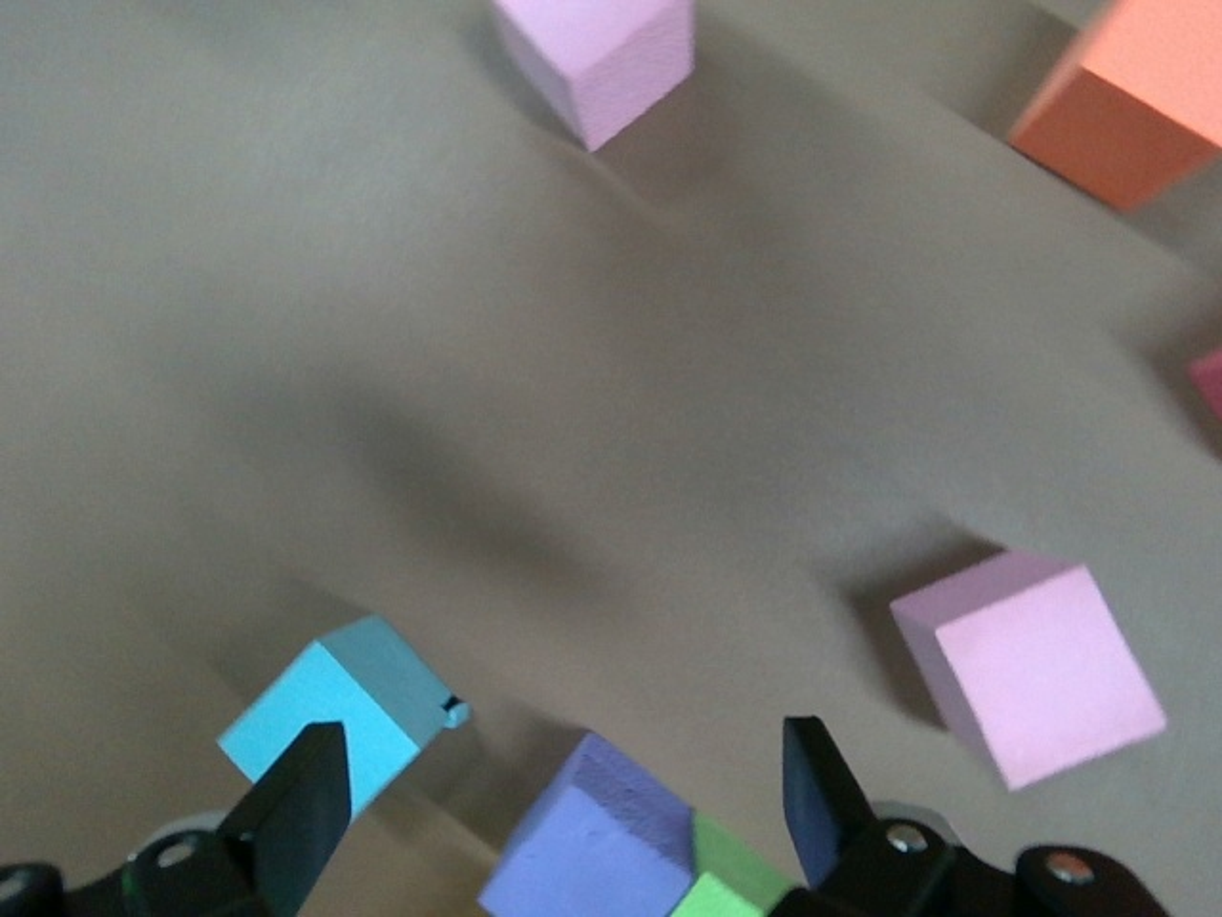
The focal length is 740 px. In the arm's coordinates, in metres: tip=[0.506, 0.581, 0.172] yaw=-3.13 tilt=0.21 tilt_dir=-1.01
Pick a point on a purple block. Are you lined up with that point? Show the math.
Purple block: at (1028, 667)
Spot straight below the gripper: (630, 613)
Gap right in the picture ~ 0.148 m
Gap up in the picture ~ -0.012 m
Picture right, in the arm's axes = (cos(yaw), sin(yaw)) = (cos(-3.13), sin(-3.13)) = (-1.000, -0.012)
Picture up, in the arm's axes = (-sin(yaw), cos(yaw)) = (0.012, -1.000)
Move = gap right * picture right + gap up * picture up = 0.148 * (-1.000, -0.012) + (-0.012) * (0.012, -1.000) = (-0.148, 0.010) m
New position = tip + move = (0.506, 0.581) + (-0.148, 0.010) = (0.358, 0.591) m
Distance to move = sqrt((-0.148)**2 + 0.010**2) = 0.148 m
Lined up (within 0.02 m)? 0.148 >= 0.02, so no
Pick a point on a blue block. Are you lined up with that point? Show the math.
Blue block: at (358, 677)
Spot straight below the gripper: (630, 613)
Gap right in the picture ~ -0.104 m
Gap up in the picture ~ -0.016 m
Picture right, in the arm's axes = (cos(yaw), sin(yaw)) = (cos(-3.13), sin(-3.13)) = (-1.000, -0.012)
Picture up, in the arm's axes = (-sin(yaw), cos(yaw)) = (0.012, -1.000)
Move = gap right * picture right + gap up * picture up = -0.104 * (-1.000, -0.012) + (-0.016) * (0.012, -1.000) = (0.104, 0.017) m
New position = tip + move = (0.506, 0.581) + (0.104, 0.017) = (0.610, 0.598) m
Distance to move = sqrt(0.104**2 + 0.017**2) = 0.105 m
Lined up (within 0.02 m)? 0.105 >= 0.02, so no
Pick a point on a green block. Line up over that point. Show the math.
Green block: at (736, 887)
Spot straight below the gripper: (630, 613)
Gap right in the picture ~ 0.043 m
Gap up in the picture ~ -0.099 m
Picture right, in the arm's axes = (cos(yaw), sin(yaw)) = (cos(-3.13), sin(-3.13)) = (-1.000, -0.012)
Picture up, in the arm's axes = (-sin(yaw), cos(yaw)) = (0.012, -1.000)
Move = gap right * picture right + gap up * picture up = 0.043 * (-1.000, -0.012) + (-0.099) * (0.012, -1.000) = (-0.044, 0.098) m
New position = tip + move = (0.506, 0.581) + (-0.044, 0.098) = (0.462, 0.679) m
Distance to move = sqrt((-0.044)**2 + 0.098**2) = 0.107 m
Lined up to begin with (within 0.02 m)? 0.107 >= 0.02, so no
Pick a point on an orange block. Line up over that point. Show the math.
Orange block: at (1127, 115)
Spot straight below the gripper: (630, 613)
Gap right in the picture ~ 0.195 m
Gap up in the picture ~ 0.193 m
Picture right, in the arm's axes = (cos(yaw), sin(yaw)) = (cos(-3.13), sin(-3.13)) = (-1.000, -0.012)
Picture up, in the arm's axes = (-sin(yaw), cos(yaw)) = (0.012, -1.000)
Move = gap right * picture right + gap up * picture up = 0.195 * (-1.000, -0.012) + 0.193 * (0.012, -1.000) = (-0.193, -0.195) m
New position = tip + move = (0.506, 0.581) + (-0.193, -0.195) = (0.313, 0.386) m
Distance to move = sqrt((-0.193)**2 + (-0.195)**2) = 0.274 m
Lined up to begin with (within 0.02 m)? 0.274 >= 0.02, so no
